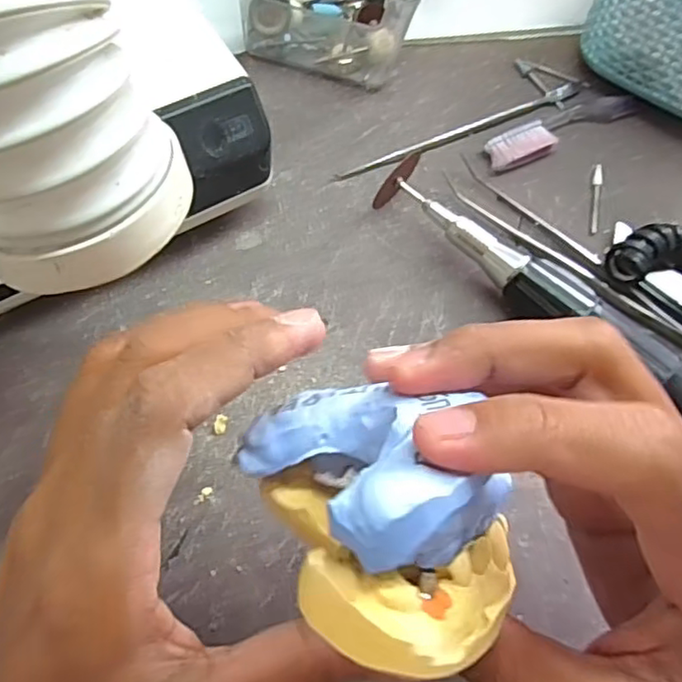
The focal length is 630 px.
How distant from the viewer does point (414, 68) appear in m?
0.35

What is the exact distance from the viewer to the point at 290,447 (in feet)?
0.55

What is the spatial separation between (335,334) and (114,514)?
162 millimetres

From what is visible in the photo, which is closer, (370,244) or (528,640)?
(528,640)

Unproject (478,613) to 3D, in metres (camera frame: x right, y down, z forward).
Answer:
(0.027, 0.056, 0.143)

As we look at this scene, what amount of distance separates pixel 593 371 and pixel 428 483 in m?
0.06

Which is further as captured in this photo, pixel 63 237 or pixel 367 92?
pixel 367 92

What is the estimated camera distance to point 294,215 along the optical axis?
304 mm

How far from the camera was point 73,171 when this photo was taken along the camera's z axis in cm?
13.6

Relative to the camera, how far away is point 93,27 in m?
0.13

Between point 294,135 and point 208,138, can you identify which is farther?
point 294,135

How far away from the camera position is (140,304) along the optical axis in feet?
0.90

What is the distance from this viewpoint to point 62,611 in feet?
0.44

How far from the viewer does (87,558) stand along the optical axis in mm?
133

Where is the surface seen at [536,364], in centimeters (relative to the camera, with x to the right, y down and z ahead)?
(4.6, 0.4, 16.2)

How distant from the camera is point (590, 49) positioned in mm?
353

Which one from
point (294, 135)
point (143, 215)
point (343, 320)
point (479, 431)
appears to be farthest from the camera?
point (294, 135)

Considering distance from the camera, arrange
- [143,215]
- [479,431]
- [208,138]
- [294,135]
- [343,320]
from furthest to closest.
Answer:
[294,135] → [343,320] → [208,138] → [143,215] → [479,431]

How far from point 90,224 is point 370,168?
0.656 feet

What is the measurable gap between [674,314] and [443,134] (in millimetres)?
139

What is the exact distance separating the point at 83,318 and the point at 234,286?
2.71 inches

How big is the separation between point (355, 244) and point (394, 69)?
12.3cm

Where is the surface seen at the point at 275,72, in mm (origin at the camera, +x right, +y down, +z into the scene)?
(-39, -155, 344)
